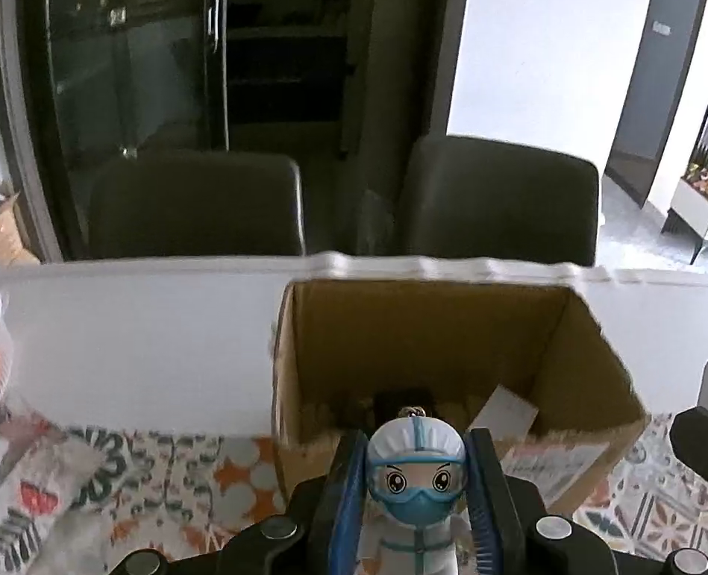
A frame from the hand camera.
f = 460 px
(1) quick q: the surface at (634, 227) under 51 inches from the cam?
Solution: no
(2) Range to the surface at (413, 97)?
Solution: 59.5 inches
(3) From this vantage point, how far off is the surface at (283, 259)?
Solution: 25.7 inches
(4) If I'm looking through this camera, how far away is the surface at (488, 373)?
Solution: 16.3 inches
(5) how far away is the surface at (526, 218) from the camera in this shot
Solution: 31.7 inches
